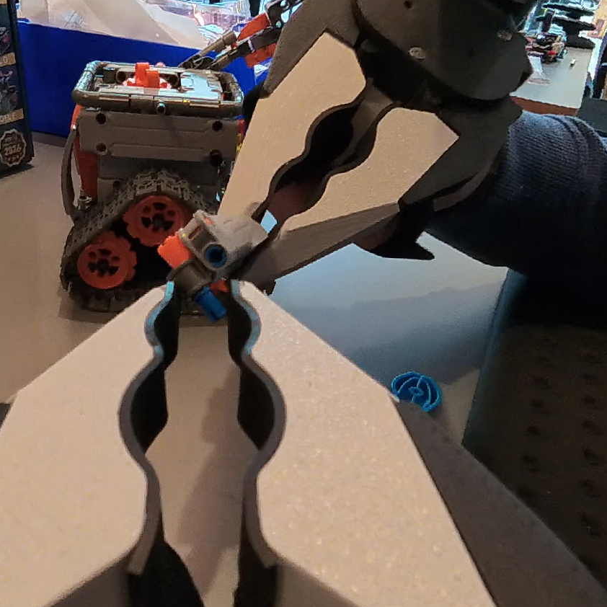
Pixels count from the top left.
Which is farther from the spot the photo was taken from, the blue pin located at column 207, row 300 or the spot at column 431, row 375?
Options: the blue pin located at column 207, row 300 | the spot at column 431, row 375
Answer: the spot at column 431, row 375
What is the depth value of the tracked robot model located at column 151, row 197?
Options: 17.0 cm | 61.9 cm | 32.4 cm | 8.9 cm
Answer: 32.4 cm
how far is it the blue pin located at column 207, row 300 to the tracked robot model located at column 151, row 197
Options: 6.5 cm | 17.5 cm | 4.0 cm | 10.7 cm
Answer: 17.5 cm
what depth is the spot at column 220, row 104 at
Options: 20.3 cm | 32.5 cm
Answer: 32.5 cm
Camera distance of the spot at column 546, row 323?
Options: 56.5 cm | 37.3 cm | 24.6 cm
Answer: 37.3 cm
